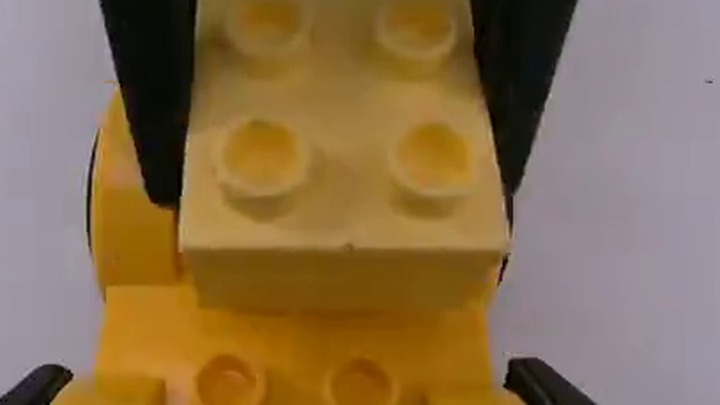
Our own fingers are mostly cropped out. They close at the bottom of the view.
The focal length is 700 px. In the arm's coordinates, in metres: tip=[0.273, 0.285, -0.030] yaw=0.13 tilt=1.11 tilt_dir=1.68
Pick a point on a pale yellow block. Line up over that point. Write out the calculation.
Pale yellow block: pixel (344, 122)
Spot straight below the gripper: (297, 402)
Gap right in the picture ≈ 0.004 m
Gap up in the picture ≈ 0.017 m
Picture right, in the arm's axes = (cos(yaw), sin(yaw)) = (cos(0.13), sin(0.13)) = (0.992, 0.130)
Picture up, in the arm's axes = (-sin(yaw), cos(yaw)) = (-0.130, 0.992)
Move = gap right · picture right + gap up · picture up = 0.004 · (0.992, 0.130) + 0.017 · (-0.130, 0.992) = (0.002, 0.017) m
Goal = tip + move = (0.273, 0.285) + (0.002, 0.017) = (0.275, 0.302) m
Distance to move = √(0.002² + 0.017²) = 0.017 m
Lined up before moving (within 0.02 m)? 0.017 < 0.02, so yes
